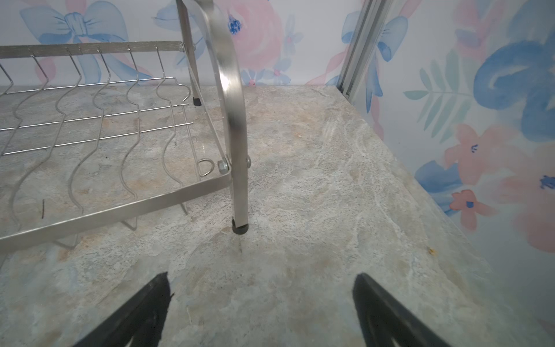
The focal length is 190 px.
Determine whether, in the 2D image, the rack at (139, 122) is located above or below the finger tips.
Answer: Above.
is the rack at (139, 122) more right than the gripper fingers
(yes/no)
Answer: No.
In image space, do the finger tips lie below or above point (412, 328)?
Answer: Above.
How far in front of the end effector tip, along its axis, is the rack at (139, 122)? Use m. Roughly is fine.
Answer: 0.23 meters.
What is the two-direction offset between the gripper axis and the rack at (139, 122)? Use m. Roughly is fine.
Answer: Left: 0.18 meters; up: 0.02 meters.
